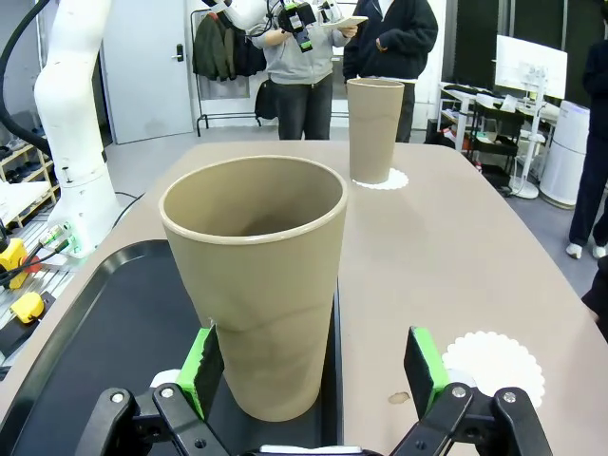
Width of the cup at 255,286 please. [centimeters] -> 7.1 cm.
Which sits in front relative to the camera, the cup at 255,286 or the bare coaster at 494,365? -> The cup.
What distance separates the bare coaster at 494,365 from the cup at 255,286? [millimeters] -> 229 mm.
